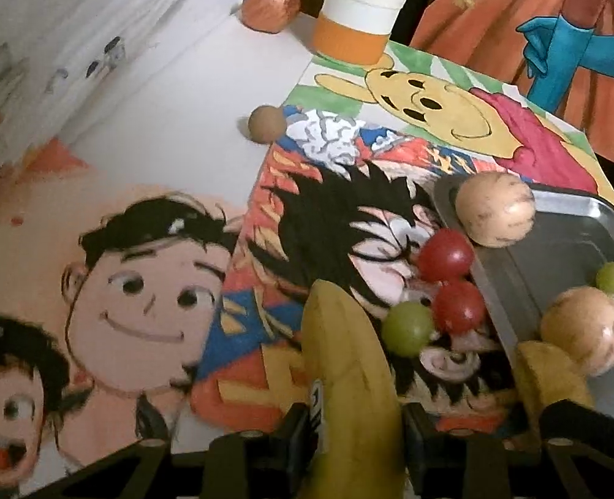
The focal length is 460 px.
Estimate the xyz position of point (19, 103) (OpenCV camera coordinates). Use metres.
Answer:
(-0.130, -0.069, 0.167)

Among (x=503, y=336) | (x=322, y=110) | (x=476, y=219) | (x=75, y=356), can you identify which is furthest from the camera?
(x=322, y=110)

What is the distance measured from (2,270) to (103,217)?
0.064m

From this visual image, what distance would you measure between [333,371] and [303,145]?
8.54 inches

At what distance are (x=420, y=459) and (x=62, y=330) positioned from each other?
15.9cm

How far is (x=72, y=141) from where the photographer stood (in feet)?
0.856

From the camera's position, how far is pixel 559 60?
0.677 metres

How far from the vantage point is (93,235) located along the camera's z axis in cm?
21.9

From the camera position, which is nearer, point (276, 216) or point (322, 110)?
point (276, 216)

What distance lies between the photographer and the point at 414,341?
0.203 meters

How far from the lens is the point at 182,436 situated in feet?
0.509

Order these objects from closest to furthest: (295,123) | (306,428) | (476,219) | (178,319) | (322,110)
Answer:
(306,428) < (178,319) < (476,219) < (295,123) < (322,110)

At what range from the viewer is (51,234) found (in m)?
0.209

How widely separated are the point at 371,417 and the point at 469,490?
5.9cm

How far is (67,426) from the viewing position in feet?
0.492

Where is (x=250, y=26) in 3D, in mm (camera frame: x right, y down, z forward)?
(-69, -254, 471)

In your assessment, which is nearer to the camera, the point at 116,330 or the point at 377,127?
the point at 116,330

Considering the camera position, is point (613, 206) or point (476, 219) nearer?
point (476, 219)

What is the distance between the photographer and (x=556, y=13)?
0.622 m

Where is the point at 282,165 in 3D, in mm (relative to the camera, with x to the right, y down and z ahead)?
(-17, -56, 299)

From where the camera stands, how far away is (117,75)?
0.993ft

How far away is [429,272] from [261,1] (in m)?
0.368

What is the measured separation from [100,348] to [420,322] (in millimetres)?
145
